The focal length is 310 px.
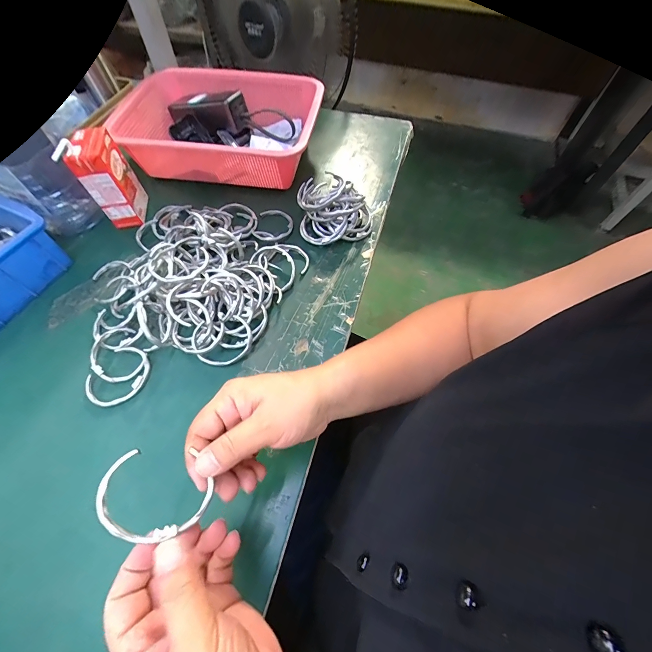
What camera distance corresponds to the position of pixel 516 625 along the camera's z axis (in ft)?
0.435

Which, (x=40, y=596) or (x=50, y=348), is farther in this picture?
(x=50, y=348)

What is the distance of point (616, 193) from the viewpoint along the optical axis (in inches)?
59.43

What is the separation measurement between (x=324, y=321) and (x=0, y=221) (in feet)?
1.599

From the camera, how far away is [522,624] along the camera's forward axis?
132 mm

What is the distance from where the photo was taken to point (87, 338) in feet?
1.207

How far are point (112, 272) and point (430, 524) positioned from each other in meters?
0.454

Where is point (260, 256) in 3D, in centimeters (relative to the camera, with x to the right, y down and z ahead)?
(-8.6, -9.2, 41.2)

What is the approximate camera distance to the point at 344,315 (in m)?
0.385

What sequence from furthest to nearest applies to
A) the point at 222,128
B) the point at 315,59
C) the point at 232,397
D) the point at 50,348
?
1. the point at 315,59
2. the point at 222,128
3. the point at 50,348
4. the point at 232,397

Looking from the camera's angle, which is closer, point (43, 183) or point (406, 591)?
point (406, 591)

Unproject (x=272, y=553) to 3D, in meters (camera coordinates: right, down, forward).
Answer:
(-0.045, 0.194, 0.268)

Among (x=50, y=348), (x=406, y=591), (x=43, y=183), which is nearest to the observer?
(x=406, y=591)

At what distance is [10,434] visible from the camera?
1.025ft

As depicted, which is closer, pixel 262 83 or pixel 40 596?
pixel 40 596

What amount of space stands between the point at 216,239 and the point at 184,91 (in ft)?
1.103

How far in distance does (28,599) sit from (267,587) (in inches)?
7.52

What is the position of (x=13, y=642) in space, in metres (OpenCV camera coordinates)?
(-0.238, 0.241, 0.239)

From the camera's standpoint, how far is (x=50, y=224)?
1.443 feet

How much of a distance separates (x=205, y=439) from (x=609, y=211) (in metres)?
2.100

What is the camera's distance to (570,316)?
18.4 cm

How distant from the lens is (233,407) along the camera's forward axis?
0.227 m

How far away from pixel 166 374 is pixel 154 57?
0.543 meters
